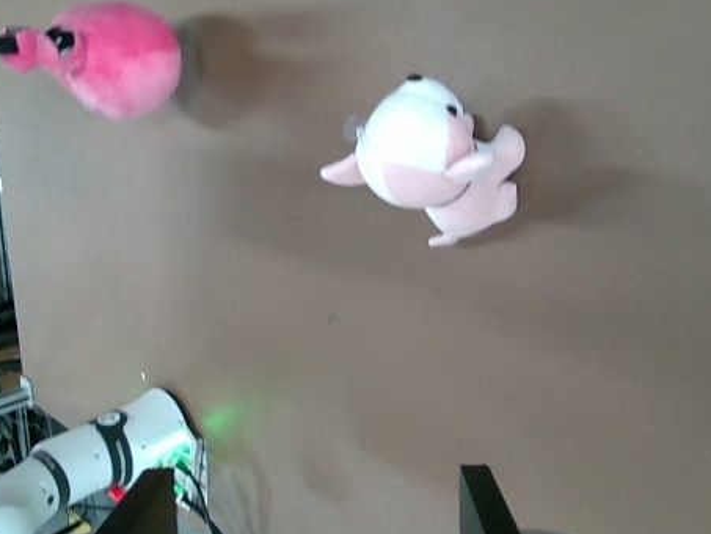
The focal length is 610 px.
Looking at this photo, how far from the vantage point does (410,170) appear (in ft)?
1.676

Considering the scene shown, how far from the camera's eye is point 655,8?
1.674 ft

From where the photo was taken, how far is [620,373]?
0.590 metres

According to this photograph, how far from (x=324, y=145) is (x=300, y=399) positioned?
37.2 cm

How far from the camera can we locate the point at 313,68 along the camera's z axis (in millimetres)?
760

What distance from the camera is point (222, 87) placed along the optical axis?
0.872 meters

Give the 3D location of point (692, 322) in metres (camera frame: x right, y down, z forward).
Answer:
(0.303, 0.050, 0.541)

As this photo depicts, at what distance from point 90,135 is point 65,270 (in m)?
0.327

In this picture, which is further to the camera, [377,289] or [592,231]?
[377,289]

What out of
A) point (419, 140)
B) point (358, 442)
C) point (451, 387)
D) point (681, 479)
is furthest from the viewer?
point (358, 442)

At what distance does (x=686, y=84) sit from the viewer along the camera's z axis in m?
0.507

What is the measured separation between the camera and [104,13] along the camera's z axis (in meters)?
0.756

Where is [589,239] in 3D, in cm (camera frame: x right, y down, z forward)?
(22.6, -2.6, 58.5)

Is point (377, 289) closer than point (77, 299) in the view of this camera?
Yes

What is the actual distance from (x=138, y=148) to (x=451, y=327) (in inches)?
25.25

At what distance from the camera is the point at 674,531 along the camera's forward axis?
0.587m

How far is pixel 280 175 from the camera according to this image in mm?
832

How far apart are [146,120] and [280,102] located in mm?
315

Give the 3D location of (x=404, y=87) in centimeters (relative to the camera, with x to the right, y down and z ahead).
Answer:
(4.2, -15.6, 52.5)

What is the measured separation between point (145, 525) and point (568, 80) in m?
0.551

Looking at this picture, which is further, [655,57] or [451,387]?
[451,387]

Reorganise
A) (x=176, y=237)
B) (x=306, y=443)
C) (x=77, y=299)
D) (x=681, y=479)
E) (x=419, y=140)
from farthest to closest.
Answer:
1. (x=77, y=299)
2. (x=176, y=237)
3. (x=306, y=443)
4. (x=681, y=479)
5. (x=419, y=140)

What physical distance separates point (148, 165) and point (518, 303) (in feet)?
2.229
